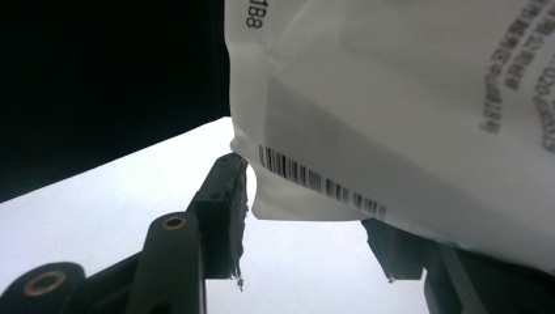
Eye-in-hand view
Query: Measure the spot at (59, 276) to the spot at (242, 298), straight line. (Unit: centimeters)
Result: 16.9
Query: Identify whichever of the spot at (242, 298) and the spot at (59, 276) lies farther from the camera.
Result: spot at (242, 298)
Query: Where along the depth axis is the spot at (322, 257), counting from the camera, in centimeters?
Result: 24.2
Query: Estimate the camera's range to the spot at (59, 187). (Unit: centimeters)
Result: 33.2
